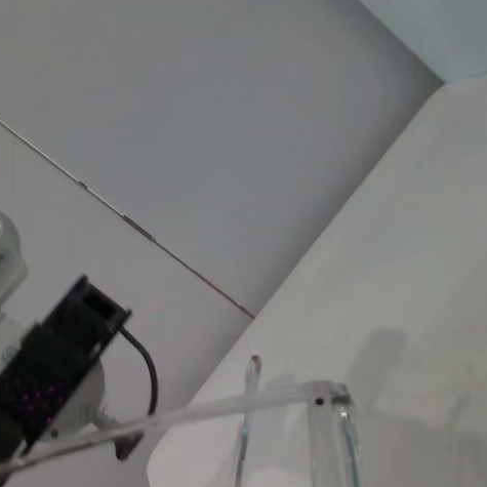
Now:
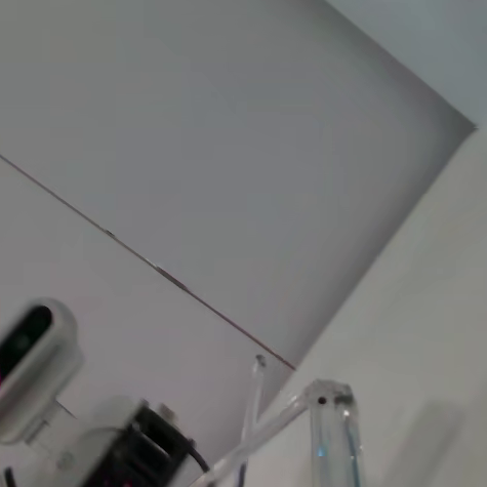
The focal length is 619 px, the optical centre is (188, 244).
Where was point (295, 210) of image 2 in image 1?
[263, 162]
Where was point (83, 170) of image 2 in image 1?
[48, 114]
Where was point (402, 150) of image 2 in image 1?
[371, 104]
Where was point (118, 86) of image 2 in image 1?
[85, 27]
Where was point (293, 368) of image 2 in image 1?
[253, 318]
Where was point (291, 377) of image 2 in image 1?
[253, 327]
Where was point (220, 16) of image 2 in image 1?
out of view
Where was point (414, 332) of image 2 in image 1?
[374, 284]
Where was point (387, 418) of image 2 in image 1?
[343, 365]
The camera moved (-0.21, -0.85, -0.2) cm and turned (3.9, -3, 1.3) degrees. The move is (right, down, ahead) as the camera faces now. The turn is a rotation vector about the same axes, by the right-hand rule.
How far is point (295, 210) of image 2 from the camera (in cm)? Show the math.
Same point in image 1: (263, 162)
Lens distortion: small
With the camera's turn undone = (263, 162) rotated by (-3.9, 3, -1.3) degrees = (294, 202)
Shift in y = 202 - 210 = -8 px, too small to triangulate
Depth ≈ 74.2 cm
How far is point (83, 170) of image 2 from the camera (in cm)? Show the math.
Same point in image 1: (48, 114)
Lens distortion: small
With the camera's turn undone = (48, 114) rotated by (-3.9, 3, -1.3) degrees = (81, 161)
Shift in y = 161 - 170 = -9 px, too small to triangulate
Depth ≈ 71.6 cm
